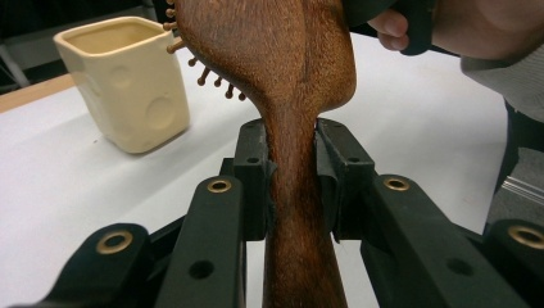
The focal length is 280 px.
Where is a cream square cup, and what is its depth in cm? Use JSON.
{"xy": [125, 72], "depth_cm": 23.0}
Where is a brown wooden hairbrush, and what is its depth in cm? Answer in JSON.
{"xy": [272, 44], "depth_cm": 9.2}
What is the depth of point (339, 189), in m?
0.078
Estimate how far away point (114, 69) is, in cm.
22.4
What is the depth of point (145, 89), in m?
0.251
